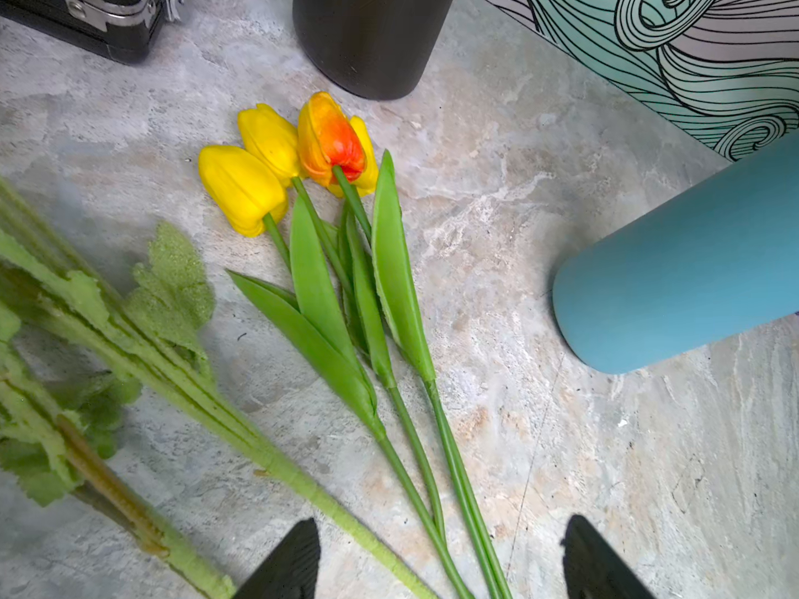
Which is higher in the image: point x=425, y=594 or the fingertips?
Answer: The fingertips are higher in the image.
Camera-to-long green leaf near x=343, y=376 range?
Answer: Depth: 7.7 in.
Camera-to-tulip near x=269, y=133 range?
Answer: Depth: 8.1 in.
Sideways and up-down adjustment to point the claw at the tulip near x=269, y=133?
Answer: Adjust 3.8 in to the left and 3.2 in up.
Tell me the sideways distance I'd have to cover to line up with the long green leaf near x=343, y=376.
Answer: Probably 2.0 in to the left.
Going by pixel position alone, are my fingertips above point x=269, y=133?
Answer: No.
